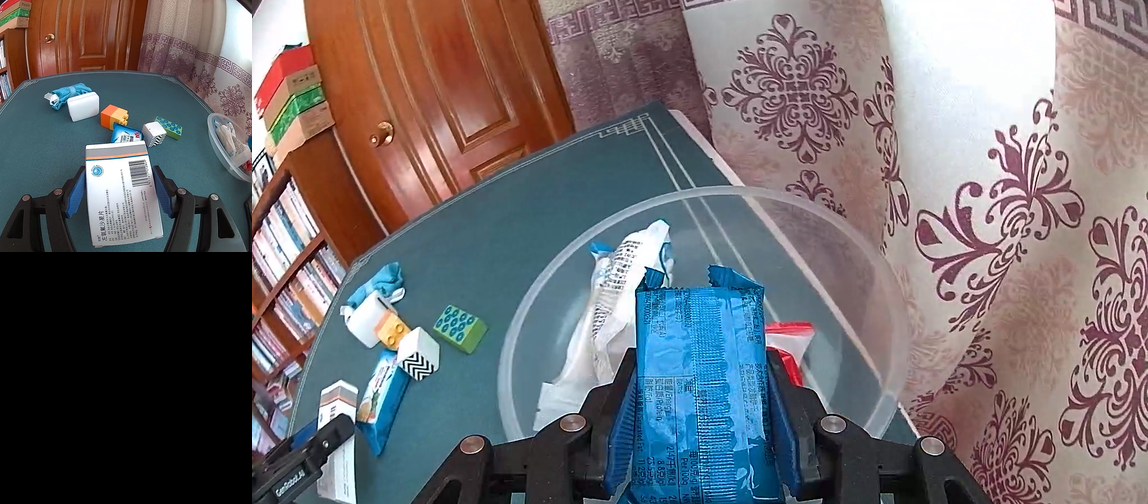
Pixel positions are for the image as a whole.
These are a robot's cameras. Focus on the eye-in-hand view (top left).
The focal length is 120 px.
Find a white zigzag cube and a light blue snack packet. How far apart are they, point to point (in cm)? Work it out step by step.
White zigzag cube: at (153, 134), depth ≈ 18.4 cm
Light blue snack packet: at (125, 135), depth ≈ 18.8 cm
Offset in the image plane ≈ 4.4 cm
Depth offset = 18.8 − 18.4 = 0.4 cm
Distance = √(offset in the image plane² + depth offset²) = √(4.4² + 0.4²) = 4.4 cm
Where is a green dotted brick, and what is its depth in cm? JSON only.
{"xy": [168, 127], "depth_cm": 22.2}
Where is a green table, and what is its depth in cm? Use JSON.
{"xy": [23, 145], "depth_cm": 17.2}
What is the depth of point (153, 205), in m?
0.091
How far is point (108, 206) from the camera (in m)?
0.089
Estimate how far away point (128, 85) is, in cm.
37.0
